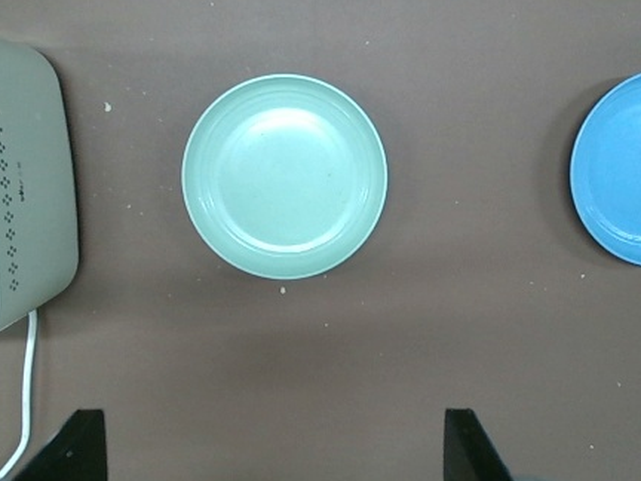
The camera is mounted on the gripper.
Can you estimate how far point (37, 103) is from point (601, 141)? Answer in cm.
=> The distance is about 53.0 centimeters.
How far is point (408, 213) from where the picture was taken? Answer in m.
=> Somewhere near 0.585 meters.
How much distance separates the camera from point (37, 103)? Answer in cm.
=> It's 48.6 centimeters away.
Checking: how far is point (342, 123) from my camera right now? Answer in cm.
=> Approximately 55.2 centimeters.
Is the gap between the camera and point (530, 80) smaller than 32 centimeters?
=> No.
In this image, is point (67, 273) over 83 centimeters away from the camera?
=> No.
